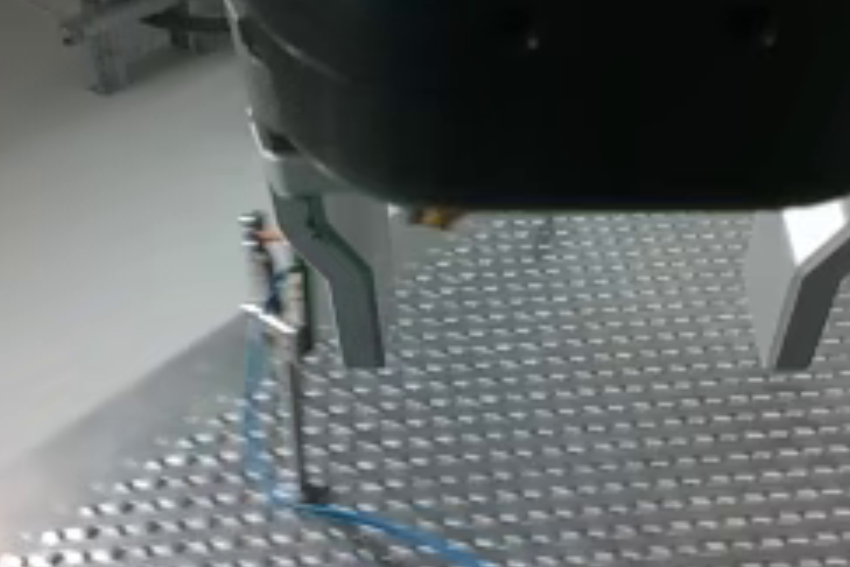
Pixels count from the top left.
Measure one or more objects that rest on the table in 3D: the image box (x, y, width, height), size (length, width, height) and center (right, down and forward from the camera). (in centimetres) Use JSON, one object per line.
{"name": "metal rod stand", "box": [241, 214, 91, 290], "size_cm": [3.1, 1.7, 16.3], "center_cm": [-6.2, 4.6, 49.7]}

